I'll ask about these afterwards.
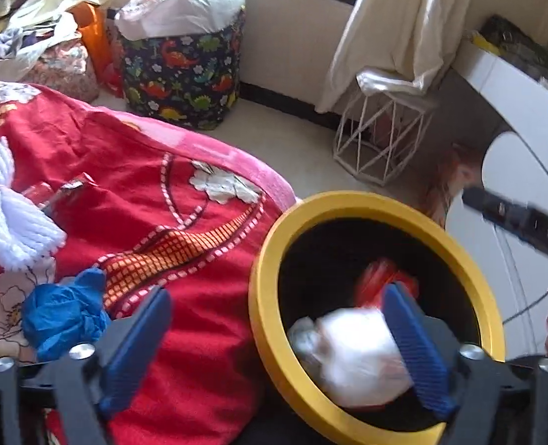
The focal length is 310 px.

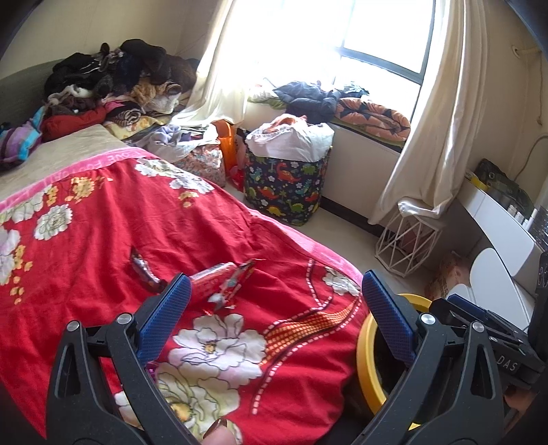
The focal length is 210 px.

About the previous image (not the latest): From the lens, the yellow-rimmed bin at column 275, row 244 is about 248 mm away.
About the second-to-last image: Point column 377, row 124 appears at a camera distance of 1341 mm.
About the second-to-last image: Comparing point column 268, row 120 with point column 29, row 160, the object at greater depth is point column 268, row 120.
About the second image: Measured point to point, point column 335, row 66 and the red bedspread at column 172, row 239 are 2253 mm apart.
